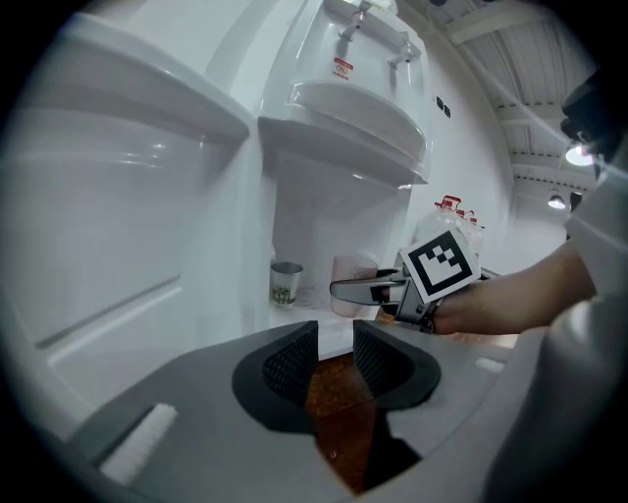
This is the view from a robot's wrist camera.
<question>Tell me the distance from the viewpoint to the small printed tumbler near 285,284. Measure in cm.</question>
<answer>30.4 centimeters</answer>
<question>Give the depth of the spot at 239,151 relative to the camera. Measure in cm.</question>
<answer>12.5 centimeters</answer>
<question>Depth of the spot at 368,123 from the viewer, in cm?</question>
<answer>14.3 centimeters</answer>
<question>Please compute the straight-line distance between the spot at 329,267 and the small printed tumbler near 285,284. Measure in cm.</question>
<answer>18.2 centimeters</answer>
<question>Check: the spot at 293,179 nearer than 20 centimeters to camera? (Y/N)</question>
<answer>N</answer>
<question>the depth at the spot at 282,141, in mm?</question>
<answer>158 millimeters</answer>
